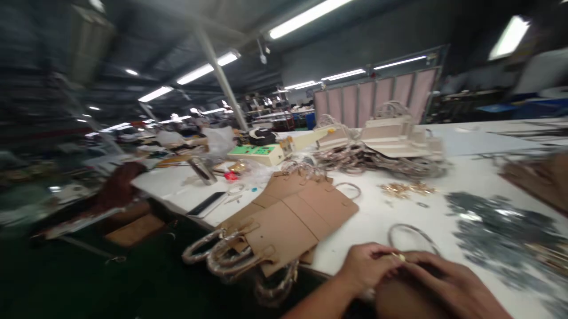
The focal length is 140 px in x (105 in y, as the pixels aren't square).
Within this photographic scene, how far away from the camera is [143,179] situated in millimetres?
1260

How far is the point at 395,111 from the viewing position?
2.307 feet

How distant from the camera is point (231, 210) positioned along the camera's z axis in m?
0.624

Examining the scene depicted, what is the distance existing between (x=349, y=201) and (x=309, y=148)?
0.630 meters

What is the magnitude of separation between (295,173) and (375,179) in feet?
1.241

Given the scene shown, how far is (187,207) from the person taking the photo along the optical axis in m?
0.696

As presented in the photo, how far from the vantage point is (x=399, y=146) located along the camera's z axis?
752mm

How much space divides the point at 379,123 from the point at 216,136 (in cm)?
103.7

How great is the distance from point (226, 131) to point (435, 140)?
1307 mm

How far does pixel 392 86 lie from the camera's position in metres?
2.567

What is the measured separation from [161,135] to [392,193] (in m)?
2.919

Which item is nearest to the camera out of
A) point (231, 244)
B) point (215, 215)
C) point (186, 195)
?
point (231, 244)

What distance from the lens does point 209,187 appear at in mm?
860

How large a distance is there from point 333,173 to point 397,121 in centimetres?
49.4

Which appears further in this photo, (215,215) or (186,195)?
(186,195)

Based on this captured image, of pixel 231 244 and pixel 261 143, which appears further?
pixel 261 143

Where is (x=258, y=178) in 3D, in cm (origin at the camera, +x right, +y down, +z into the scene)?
(-16.5, 13.1, 73.8)

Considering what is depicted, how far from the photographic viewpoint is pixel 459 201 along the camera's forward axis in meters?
0.473

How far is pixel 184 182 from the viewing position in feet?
3.292

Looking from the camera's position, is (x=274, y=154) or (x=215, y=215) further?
(x=274, y=154)

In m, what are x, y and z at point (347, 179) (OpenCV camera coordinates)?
(0.278, 0.120, 0.669)

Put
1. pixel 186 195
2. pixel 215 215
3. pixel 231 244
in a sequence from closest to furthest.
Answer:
1. pixel 231 244
2. pixel 215 215
3. pixel 186 195

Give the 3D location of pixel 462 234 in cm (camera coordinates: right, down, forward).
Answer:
(45.4, 26.1, 36.9)
